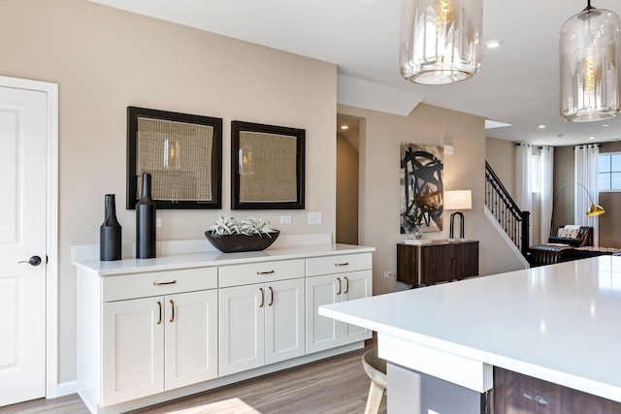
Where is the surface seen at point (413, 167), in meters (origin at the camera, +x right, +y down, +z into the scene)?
(1.40, -0.54, 5.94)

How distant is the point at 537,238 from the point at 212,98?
369 inches

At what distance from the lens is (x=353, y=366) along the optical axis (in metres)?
3.61

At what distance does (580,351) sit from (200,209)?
2.93m

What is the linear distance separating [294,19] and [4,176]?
2.31 m

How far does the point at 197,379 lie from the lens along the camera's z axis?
9.62 ft

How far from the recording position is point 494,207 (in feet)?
28.7

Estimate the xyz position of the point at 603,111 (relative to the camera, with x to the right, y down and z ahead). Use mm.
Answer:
(1347, -438, 2016)

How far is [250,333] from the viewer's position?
3.19m

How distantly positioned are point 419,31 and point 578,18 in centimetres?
87

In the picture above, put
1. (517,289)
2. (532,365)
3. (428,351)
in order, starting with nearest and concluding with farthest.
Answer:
(532,365) → (428,351) → (517,289)

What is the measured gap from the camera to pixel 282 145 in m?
4.03

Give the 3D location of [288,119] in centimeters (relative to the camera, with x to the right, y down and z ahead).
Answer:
(-20, -82, 409)

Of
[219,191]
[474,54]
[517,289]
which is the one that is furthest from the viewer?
[219,191]

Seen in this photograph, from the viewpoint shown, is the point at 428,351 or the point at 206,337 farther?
the point at 206,337

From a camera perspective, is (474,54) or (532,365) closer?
(532,365)

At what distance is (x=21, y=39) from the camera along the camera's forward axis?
2854 mm

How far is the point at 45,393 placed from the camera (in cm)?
294

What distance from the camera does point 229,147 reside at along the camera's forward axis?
147 inches

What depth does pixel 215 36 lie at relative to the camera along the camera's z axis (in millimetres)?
3656

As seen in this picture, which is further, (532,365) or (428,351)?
(428,351)

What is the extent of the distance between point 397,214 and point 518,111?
270 centimetres

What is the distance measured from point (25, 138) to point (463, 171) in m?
5.73
